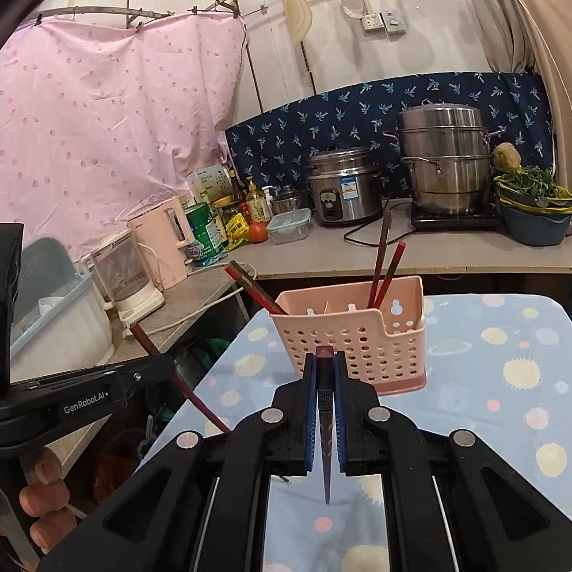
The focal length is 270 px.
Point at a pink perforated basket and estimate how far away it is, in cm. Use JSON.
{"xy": [356, 333], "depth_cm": 31.4}
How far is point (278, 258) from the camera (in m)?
0.793
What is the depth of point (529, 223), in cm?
52.9
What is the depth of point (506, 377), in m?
0.317
